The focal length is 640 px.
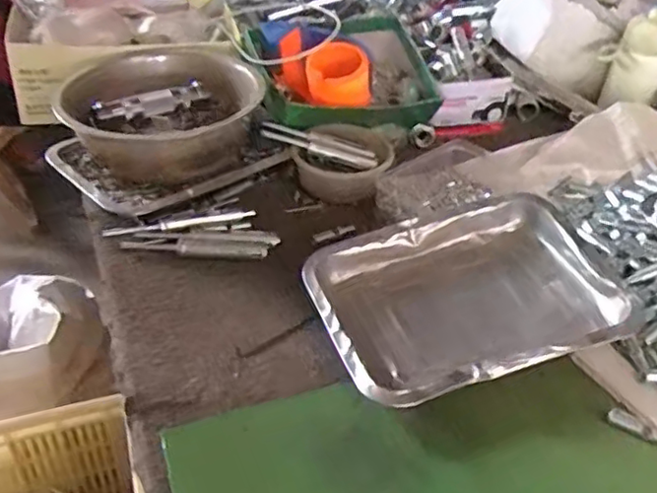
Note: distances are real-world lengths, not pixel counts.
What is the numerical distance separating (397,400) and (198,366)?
0.16 m

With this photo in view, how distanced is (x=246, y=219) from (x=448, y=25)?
472 mm

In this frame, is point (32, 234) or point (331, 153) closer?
point (331, 153)

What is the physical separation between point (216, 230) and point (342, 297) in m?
0.15

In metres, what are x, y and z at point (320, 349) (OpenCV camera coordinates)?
(-0.007, 0.089, 0.550)

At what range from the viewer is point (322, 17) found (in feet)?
2.86

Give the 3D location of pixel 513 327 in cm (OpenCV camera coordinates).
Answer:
(16.0, 7.0, 55.6)

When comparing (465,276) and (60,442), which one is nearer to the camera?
(465,276)

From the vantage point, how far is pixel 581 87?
91.2 cm

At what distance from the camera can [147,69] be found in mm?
755

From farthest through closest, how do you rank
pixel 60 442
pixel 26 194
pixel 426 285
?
1. pixel 26 194
2. pixel 60 442
3. pixel 426 285

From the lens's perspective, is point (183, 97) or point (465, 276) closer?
point (465, 276)

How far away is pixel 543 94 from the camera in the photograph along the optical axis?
0.92 metres

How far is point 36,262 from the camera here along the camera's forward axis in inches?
55.89

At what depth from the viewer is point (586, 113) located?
33.83 inches

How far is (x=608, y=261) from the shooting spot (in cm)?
61.4

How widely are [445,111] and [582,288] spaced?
33.2cm

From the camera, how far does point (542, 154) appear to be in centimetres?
79.3

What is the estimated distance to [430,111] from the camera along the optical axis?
811 millimetres

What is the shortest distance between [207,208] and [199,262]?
3.20 inches

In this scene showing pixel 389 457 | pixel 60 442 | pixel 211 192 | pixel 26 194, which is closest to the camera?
pixel 389 457

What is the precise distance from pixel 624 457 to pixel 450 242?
0.790 feet

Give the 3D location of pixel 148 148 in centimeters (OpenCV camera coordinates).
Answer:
(-17.4, -9.5, 60.7)
